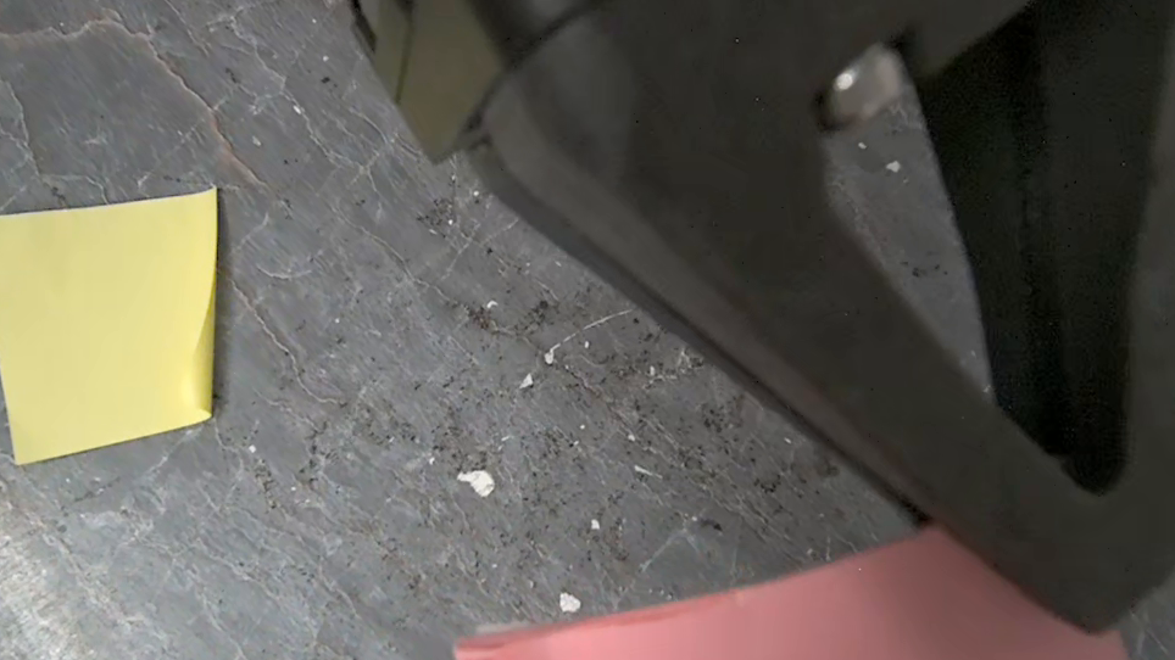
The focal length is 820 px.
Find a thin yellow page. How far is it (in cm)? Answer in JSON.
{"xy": [98, 280], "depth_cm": 27.7}
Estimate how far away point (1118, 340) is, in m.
0.079
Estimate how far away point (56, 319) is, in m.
0.272
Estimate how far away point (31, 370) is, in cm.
26.8
